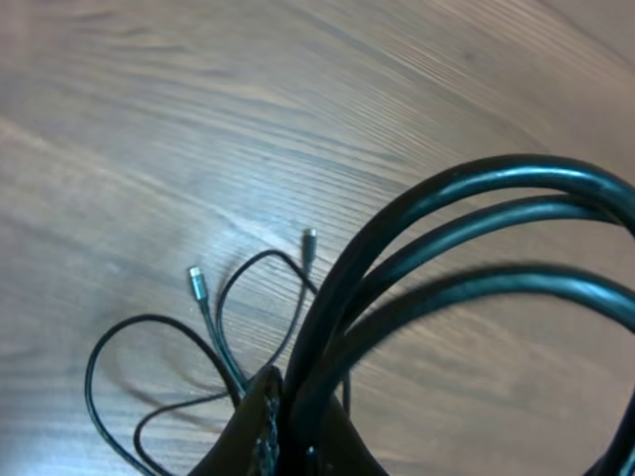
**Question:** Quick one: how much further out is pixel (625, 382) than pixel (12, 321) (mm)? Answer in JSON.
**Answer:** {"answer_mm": 221}

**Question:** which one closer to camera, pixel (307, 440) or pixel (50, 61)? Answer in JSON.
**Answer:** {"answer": "pixel (307, 440)"}

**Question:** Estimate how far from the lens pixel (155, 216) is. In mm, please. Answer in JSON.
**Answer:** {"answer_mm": 367}

